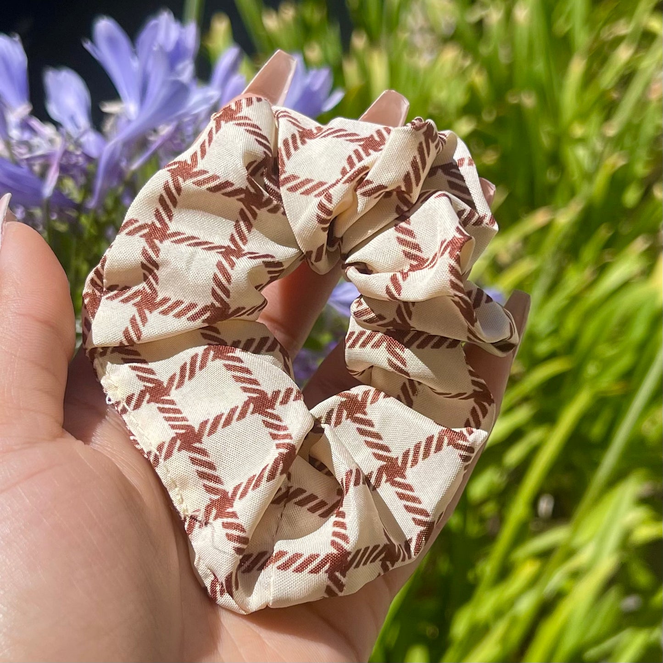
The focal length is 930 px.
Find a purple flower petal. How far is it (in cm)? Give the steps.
Location: (146, 121)
Endpoints: (90, 203), (171, 79)
Span in pixels = sqrt((171 - 90)^2 + (203 - 79)^2) = 148 px
Actual span ≈ 3.6 cm
Depth = focal length * actual span / span in pixels = 930 * 3.6 / 148 = 22.6 cm
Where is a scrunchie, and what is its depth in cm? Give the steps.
Location: (238, 375)
Endpoints: (290, 602), (309, 120)
Span in pixels = sqrt((309 - 290)^2 + (602 - 120)^2) = 482 px
Actual span ≈ 12.4 cm
Depth = focal length * actual span / span in pixels = 930 * 12.4 / 482 = 23.9 cm
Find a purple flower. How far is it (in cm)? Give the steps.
Location: (142, 84)
Endpoints: (97, 205), (164, 11)
Span in pixels = sqrt((164 - 97)^2 + (205 - 11)^2) = 205 px
Actual span ≈ 5.0 cm
Depth = focal length * actual span / span in pixels = 930 * 5.0 / 205 = 22.7 cm
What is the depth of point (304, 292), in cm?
28.7
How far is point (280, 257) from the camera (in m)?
0.24
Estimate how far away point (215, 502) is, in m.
0.23
